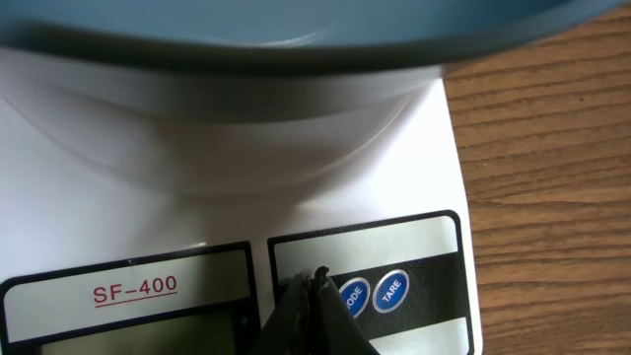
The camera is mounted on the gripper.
Checking: how far is the spot at (x=572, y=313) from my camera right now in inches?

approx. 5.5 in

Distance between the spot at (x=213, y=162) and the spot at (x=439, y=198) please
Measure in inches.

approx. 3.1 in

I'd like the distance from the camera to the spot at (x=213, y=162). Measure in inches.

approx. 3.8 in

So how far away from us is the spot at (x=566, y=177) in this picture in inches?

approx. 6.0 in

Less than 6 in from the camera: is that where the spot at (x=103, y=106) is? (yes/no)

yes

Depth to the spot at (x=362, y=184), please. Measure in inches.

approx. 4.2 in

Tell me the distance from the viewpoint to the spot at (x=331, y=154). Measure in inches.

approx. 4.1 in

What's the distance to the spot at (x=439, y=198) from the camera position in inches?

approx. 4.5 in

